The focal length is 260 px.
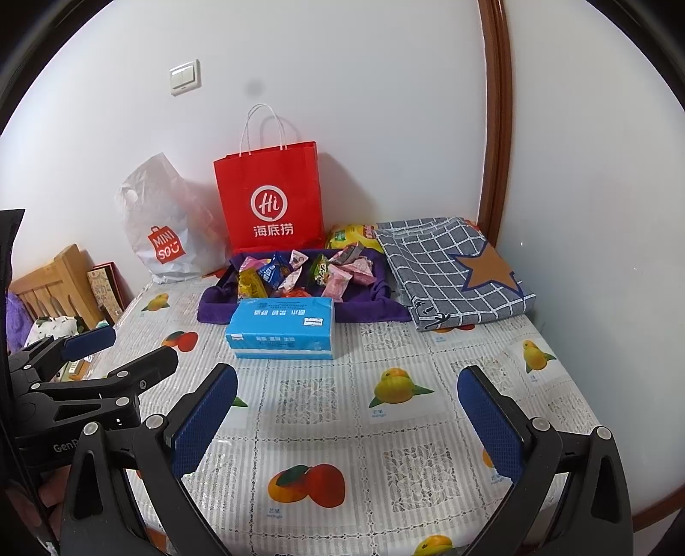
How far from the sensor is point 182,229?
50.2cm

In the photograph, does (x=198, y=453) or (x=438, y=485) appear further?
(x=438, y=485)

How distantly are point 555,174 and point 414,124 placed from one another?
1.171ft

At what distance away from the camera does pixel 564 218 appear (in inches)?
15.49

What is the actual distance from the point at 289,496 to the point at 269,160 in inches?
22.13

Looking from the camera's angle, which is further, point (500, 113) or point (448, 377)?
point (500, 113)

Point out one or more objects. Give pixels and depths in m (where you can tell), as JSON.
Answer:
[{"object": "folded grey checked cloth", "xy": [454, 274], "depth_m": 0.515}, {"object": "red paper bag", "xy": [270, 201], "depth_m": 0.535}, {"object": "blue tissue pack", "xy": [281, 327], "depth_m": 0.353}, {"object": "yellow packet", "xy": [351, 238]}, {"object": "white plastic Miniso bag", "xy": [167, 231], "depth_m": 0.497}]

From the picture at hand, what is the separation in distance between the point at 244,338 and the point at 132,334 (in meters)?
0.32

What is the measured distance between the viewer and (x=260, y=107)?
493 mm

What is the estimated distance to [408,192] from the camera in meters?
0.65

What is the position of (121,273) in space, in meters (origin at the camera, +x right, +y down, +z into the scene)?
(-0.841, -0.066, 0.713)

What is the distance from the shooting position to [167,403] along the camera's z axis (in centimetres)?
29.6

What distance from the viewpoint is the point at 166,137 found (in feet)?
1.61

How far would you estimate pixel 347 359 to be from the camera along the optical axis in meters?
0.38

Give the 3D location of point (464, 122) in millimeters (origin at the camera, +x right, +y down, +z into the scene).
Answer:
(306, -442, 535)

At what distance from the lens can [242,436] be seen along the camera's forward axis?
0.883 ft

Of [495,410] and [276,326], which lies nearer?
[495,410]

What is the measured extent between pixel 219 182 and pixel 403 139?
44.9 cm
